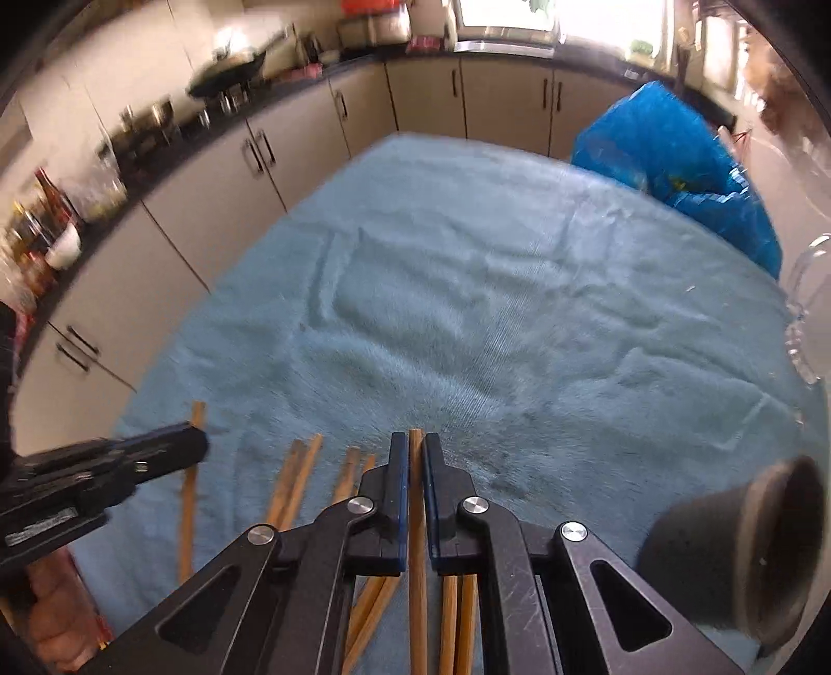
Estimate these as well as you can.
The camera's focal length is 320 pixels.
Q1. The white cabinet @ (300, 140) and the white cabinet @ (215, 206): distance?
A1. 39.0 cm

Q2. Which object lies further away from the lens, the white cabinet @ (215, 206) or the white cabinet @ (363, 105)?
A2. the white cabinet @ (363, 105)

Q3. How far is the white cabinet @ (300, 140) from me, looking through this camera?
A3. 86.9 cm

